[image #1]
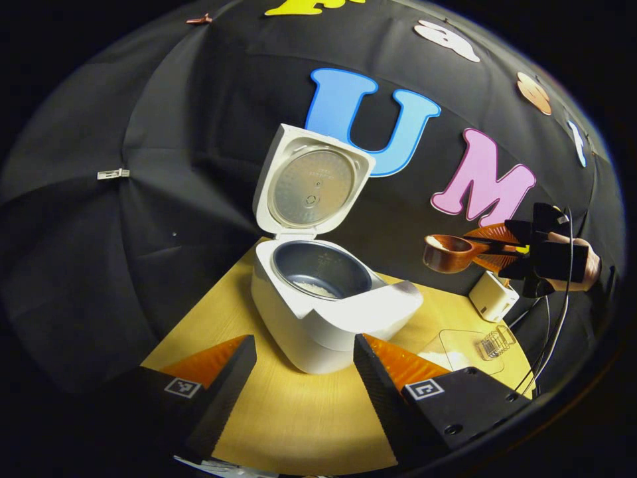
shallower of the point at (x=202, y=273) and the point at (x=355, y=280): the point at (x=355, y=280)
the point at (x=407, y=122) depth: 17 in
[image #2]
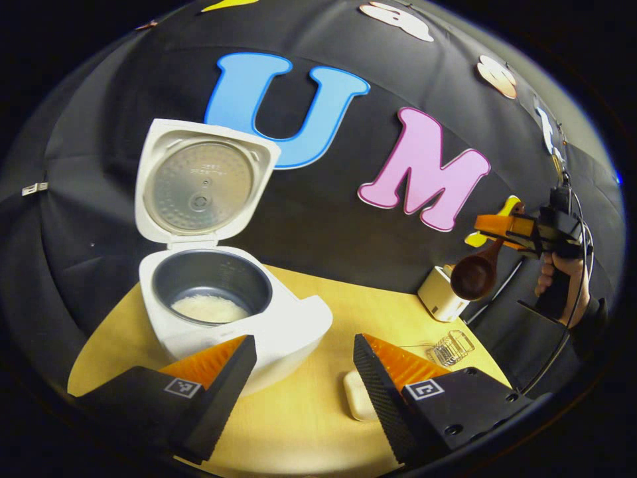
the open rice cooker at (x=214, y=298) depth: 16 in
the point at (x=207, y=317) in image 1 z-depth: 14 in
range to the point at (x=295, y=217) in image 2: 21 in
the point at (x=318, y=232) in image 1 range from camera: 20 in
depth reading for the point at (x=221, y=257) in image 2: 16 in
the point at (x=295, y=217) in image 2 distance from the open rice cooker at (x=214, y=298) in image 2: 12 in
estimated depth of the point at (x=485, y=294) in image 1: 26 in
